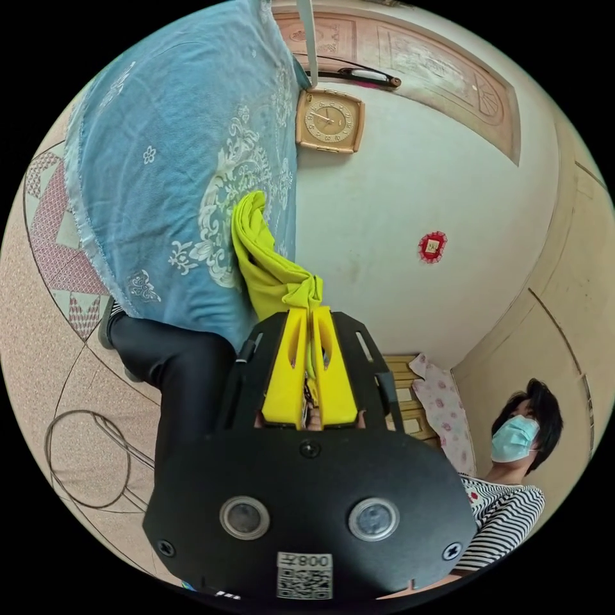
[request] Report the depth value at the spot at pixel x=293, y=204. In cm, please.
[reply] Its depth is about 106.7 cm.
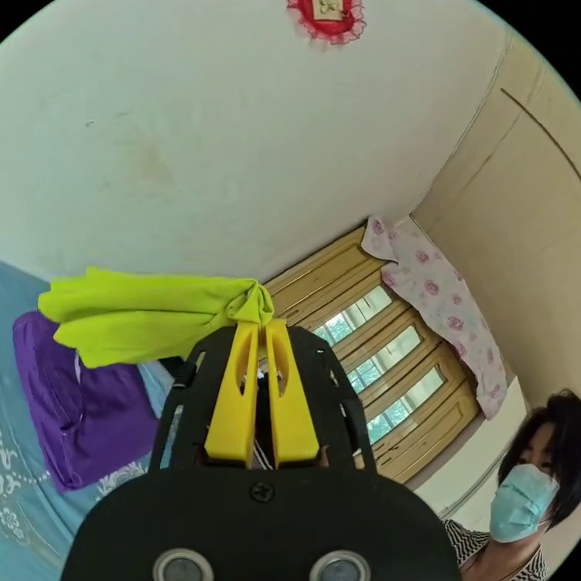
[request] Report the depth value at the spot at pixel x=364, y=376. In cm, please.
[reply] Its depth is about 143.1 cm.
